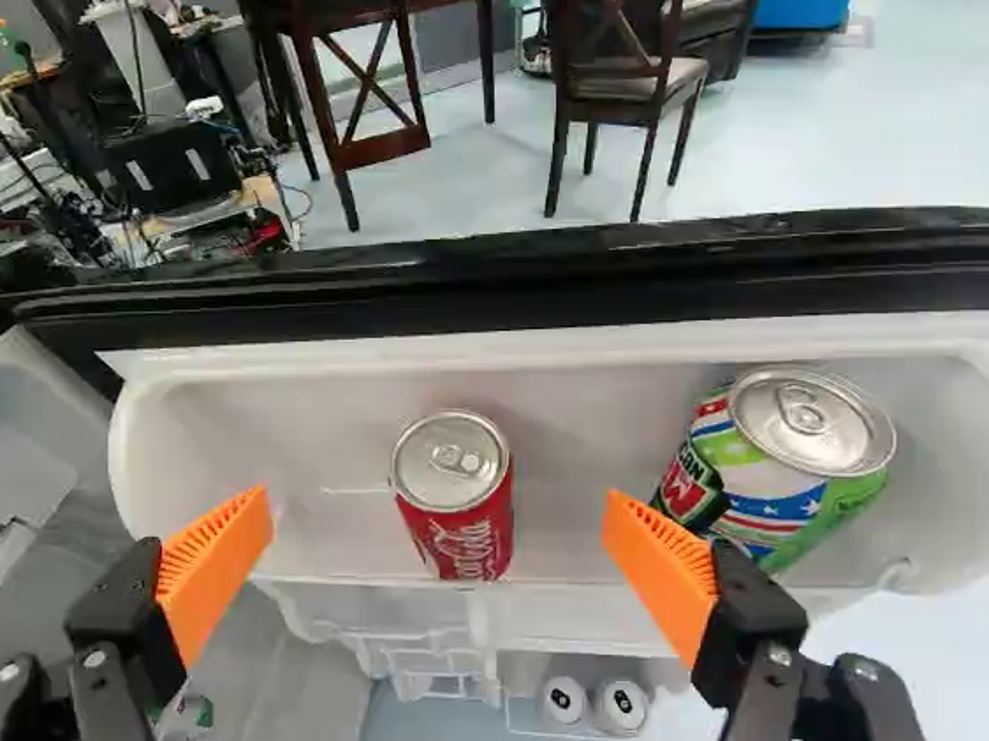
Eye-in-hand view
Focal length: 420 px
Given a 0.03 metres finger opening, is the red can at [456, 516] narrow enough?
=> No.
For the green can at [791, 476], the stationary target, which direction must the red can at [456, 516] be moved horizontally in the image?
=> Right.
